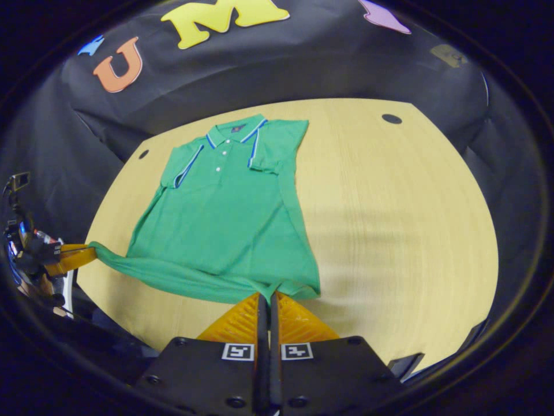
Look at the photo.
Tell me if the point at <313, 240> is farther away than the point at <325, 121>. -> No
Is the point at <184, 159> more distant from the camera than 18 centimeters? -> Yes
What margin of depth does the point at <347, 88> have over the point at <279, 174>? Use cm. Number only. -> 11.4
